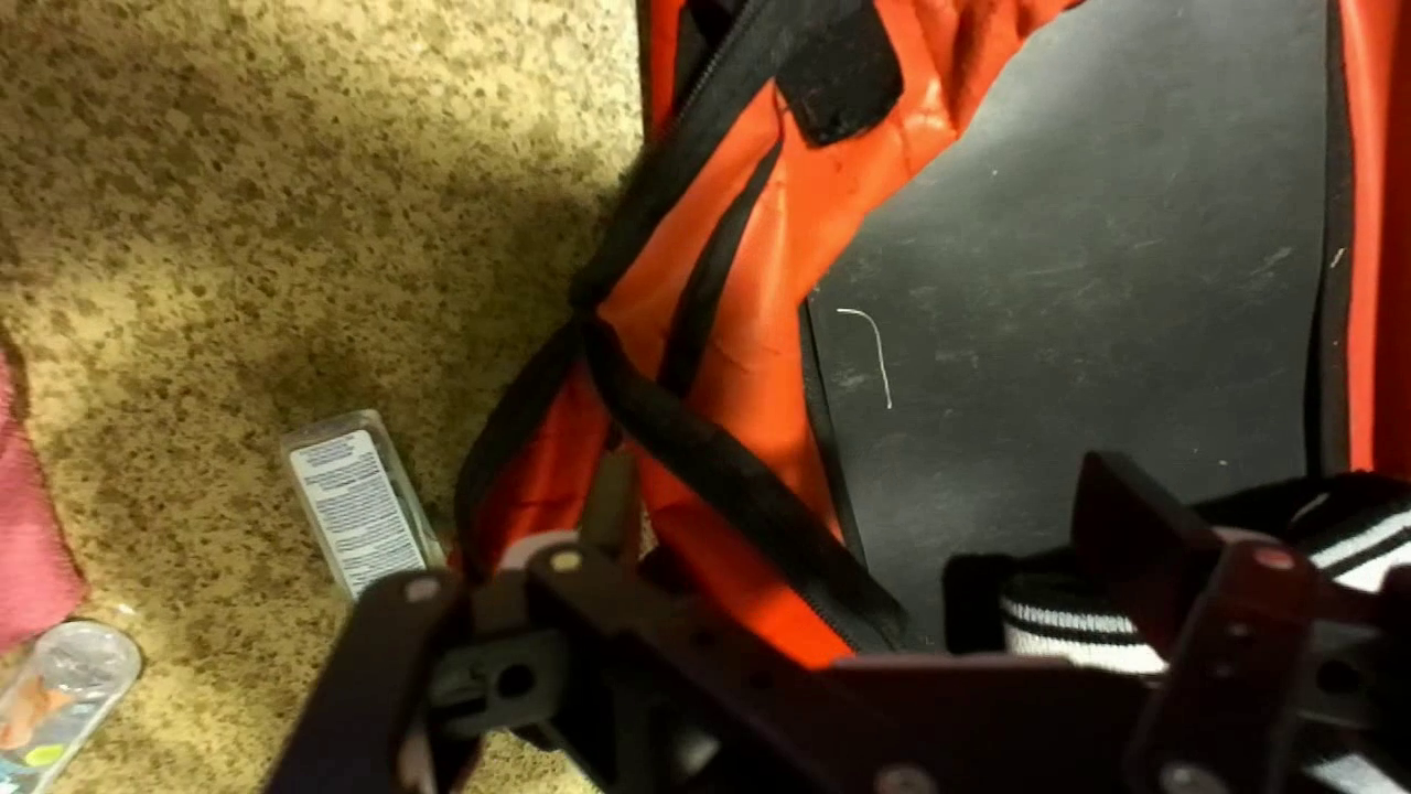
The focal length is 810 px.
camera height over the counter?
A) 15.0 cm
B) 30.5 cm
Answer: B)
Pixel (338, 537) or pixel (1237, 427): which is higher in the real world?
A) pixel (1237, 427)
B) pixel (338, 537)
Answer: B)
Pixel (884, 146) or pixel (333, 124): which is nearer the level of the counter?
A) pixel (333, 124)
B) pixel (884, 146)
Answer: A)
